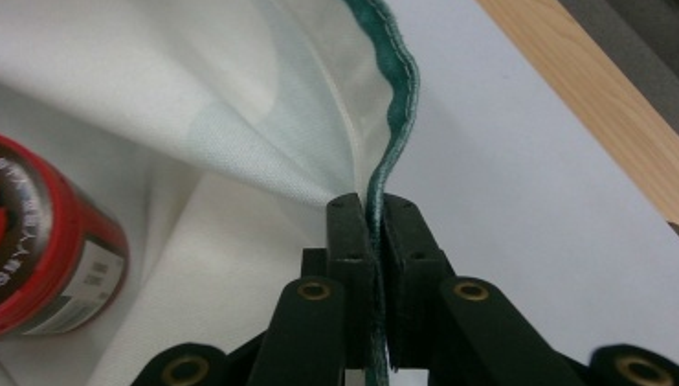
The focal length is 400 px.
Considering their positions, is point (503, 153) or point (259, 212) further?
point (503, 153)

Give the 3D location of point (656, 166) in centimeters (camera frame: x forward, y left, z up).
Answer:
(29.9, -23.6, 2.0)

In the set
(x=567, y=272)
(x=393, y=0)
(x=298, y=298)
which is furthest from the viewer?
(x=393, y=0)

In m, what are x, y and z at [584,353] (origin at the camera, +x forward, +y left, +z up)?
(0.220, -0.136, -0.089)

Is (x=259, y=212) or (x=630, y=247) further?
(x=630, y=247)

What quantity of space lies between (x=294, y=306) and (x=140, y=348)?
134 mm

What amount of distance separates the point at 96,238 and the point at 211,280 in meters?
0.053

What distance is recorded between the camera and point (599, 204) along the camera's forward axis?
254mm

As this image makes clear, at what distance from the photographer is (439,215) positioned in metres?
0.227

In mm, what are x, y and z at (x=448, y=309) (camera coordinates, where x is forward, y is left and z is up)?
(66, -18, -19)

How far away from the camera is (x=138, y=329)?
0.549 feet

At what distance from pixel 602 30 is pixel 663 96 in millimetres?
254

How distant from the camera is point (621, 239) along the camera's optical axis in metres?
0.249

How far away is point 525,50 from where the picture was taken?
30.6cm

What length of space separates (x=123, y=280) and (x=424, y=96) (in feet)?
0.637

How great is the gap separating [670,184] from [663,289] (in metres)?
0.096

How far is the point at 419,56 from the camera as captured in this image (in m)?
0.259

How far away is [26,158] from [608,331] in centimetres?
28.7

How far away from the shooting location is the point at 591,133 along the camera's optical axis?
296 mm

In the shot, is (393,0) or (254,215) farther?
(393,0)

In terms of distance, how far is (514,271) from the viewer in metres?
0.227

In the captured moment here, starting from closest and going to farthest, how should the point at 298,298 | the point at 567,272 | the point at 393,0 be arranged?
1. the point at 298,298
2. the point at 567,272
3. the point at 393,0

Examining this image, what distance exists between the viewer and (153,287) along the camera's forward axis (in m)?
0.173
